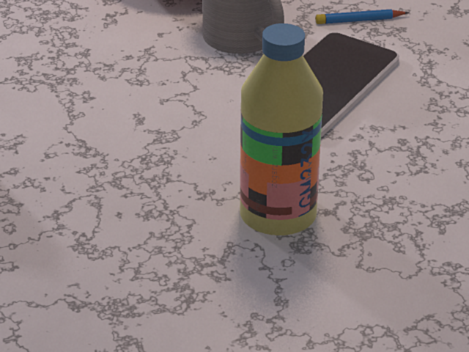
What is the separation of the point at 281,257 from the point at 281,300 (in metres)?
0.047

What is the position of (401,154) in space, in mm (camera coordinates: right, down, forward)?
(136, -18, 1160)

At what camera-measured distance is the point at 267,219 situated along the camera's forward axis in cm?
106.8

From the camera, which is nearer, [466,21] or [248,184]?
[248,184]

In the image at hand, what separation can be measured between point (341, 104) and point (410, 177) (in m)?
0.105

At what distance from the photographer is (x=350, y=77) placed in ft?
4.059

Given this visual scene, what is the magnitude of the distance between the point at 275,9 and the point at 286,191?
9.26 inches

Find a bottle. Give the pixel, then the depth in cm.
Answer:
(280, 136), 102.1 cm

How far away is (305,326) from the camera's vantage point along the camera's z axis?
99.5cm

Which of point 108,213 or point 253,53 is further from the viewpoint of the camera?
point 253,53

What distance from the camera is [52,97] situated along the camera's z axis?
1.224 m

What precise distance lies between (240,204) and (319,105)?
0.364 feet

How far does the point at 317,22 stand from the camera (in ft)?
4.331

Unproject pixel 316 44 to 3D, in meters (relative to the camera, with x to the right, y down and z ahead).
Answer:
(0.073, -0.118, 1.281)

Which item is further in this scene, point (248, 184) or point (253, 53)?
point (253, 53)

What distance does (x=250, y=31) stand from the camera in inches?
50.03

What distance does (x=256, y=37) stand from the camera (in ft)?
4.189
